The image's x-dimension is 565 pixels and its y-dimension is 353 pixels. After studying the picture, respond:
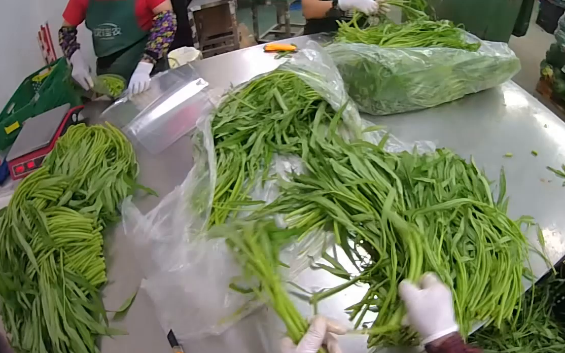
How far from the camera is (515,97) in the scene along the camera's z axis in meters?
0.890

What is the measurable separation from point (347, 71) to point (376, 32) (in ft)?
1.100

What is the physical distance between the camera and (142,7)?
1.121m

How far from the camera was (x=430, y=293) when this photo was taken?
34.8 centimetres

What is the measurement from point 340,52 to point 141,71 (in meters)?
0.816

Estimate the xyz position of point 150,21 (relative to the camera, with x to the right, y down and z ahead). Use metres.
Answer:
(-0.613, -0.634, 1.138)

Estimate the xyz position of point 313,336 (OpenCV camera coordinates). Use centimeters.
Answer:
(2.6, 18.7, 33.1)

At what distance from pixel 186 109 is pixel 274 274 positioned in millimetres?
780

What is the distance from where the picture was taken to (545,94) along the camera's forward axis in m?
2.232

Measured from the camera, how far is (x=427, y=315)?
1.076 ft

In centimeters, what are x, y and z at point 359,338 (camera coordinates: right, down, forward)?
(11.8, 28.1, 47.5)

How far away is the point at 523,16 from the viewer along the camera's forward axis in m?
2.037

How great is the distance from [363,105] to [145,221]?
2.181 ft

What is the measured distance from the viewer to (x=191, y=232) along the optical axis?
25.73 inches

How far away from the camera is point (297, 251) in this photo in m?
0.594

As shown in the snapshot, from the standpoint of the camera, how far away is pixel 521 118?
2.660 ft

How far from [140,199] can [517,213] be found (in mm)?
975
